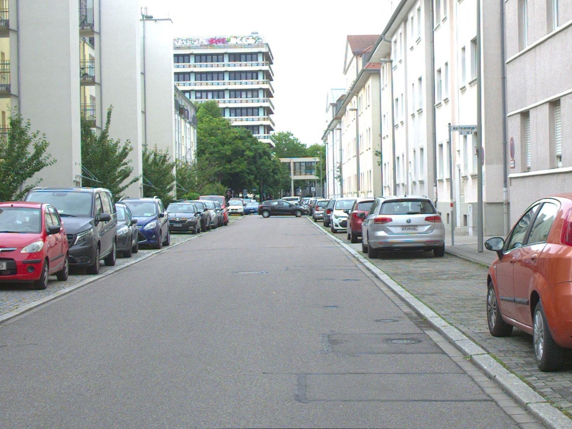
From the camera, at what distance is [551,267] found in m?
10.1

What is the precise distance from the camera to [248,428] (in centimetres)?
822

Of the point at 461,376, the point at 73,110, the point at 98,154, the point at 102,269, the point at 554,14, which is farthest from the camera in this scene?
the point at 98,154

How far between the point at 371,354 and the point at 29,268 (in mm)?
10691

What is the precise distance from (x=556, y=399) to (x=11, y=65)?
50958 millimetres

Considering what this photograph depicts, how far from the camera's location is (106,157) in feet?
202

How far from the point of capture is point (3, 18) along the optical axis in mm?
55752

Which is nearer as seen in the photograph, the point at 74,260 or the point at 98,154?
the point at 74,260

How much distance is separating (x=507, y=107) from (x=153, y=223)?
459 inches

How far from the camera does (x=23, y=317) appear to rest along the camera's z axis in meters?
17.0

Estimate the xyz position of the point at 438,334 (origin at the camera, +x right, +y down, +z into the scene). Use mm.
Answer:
(1708, 1335, 13673)

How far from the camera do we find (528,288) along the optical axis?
10869 millimetres

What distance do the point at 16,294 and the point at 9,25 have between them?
3397 cm

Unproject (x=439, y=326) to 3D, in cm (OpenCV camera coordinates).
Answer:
(179, 131, 1434)

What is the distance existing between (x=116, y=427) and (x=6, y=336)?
678cm

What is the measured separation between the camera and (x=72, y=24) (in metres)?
52.3

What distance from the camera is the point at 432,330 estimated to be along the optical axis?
46.1 ft

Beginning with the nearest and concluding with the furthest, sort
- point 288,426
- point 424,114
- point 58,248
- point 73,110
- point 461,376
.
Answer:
1. point 288,426
2. point 461,376
3. point 58,248
4. point 73,110
5. point 424,114

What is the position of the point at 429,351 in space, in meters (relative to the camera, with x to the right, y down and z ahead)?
(1.42, 1.35, 12.15)

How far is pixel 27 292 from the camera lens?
21075mm

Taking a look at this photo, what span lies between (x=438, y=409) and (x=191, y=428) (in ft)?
6.26

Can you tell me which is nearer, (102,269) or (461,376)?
(461,376)

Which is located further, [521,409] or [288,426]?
[521,409]
